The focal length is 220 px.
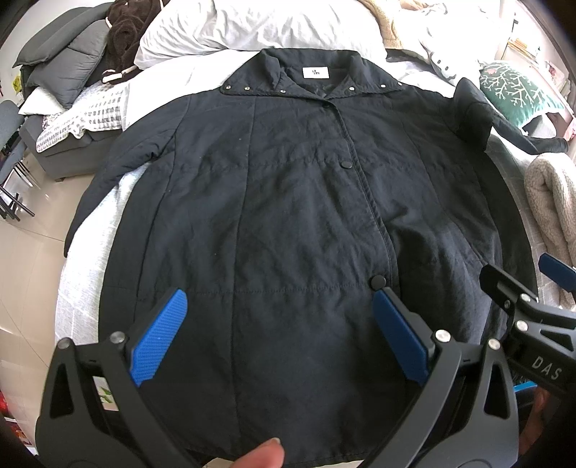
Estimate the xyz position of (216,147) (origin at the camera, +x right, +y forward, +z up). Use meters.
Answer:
(-0.096, 0.316, 0.129)

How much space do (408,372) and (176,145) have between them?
0.401 metres

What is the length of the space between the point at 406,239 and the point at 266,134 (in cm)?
25.1

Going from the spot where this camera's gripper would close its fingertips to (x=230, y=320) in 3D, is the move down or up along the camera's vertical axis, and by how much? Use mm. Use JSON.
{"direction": "down", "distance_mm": 49}

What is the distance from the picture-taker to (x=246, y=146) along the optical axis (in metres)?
0.312

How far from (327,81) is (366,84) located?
0.085 meters

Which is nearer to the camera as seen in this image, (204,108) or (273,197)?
(273,197)

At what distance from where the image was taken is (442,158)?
28.2 centimetres

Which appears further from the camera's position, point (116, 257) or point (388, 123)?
point (388, 123)

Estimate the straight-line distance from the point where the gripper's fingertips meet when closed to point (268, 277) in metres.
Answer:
0.085

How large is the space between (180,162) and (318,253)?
0.243 meters

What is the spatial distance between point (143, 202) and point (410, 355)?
0.329 meters

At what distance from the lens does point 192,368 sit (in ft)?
0.555

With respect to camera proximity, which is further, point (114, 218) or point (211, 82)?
point (211, 82)

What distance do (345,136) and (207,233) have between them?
240 mm

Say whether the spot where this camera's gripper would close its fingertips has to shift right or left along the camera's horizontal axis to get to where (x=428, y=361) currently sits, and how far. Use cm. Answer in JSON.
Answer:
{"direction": "right", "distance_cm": 5.5}

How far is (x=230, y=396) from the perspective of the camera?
0.156m

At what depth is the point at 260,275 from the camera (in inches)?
8.48

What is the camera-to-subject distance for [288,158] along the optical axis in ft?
0.962

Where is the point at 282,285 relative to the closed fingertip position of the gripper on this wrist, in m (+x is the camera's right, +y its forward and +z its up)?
(0.004, 0.079, -0.017)

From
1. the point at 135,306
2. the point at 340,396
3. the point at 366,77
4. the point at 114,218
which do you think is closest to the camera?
the point at 340,396

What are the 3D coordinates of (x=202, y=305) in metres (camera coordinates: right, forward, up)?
(-0.076, 0.202, -0.072)

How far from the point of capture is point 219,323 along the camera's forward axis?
0.192 metres

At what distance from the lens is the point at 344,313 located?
0.192 metres

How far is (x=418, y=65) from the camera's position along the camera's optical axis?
0.468 m

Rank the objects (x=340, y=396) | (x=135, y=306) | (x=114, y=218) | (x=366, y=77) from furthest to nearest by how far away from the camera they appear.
(x=366, y=77) > (x=114, y=218) > (x=135, y=306) > (x=340, y=396)

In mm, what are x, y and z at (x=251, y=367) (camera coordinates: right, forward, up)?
(-24, 170, -120)
